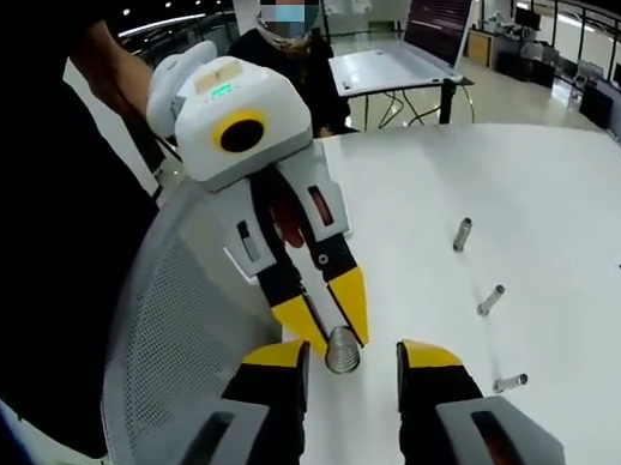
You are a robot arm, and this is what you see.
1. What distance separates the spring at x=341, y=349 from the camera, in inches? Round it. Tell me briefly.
Somewhere near 5 inches.
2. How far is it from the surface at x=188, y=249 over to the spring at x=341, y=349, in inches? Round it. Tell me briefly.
Around 9 inches, point to point.
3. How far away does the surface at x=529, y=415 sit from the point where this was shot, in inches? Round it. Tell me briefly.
Roughly 6 inches from the viewpoint.
